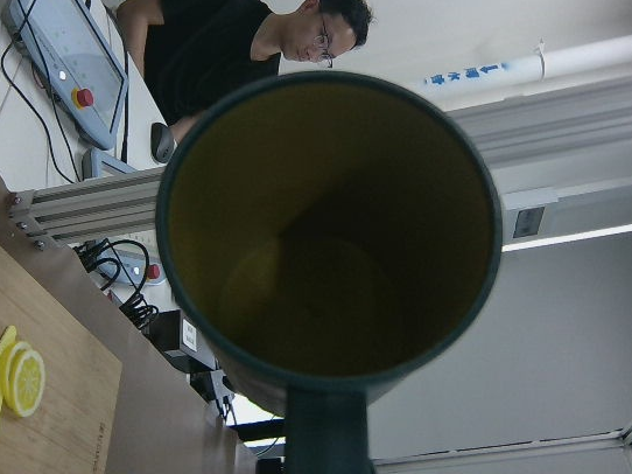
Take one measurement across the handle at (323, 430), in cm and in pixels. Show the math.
Actual span ~ 1.5 cm
Edges: (286, 430), (366, 430)
Apparent span = 366 - 286 = 80 px
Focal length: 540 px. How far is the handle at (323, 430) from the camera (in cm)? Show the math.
Distance = focal length * actual span / apparent span = 540 * 1.5 / 80 = 10.1 cm
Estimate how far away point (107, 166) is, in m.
0.965
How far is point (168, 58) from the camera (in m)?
1.597
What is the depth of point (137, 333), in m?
0.786
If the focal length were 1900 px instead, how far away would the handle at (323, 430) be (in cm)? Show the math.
Distance = focal length * actual span / apparent span = 1900 * 1.5 / 80 = 35.6 cm
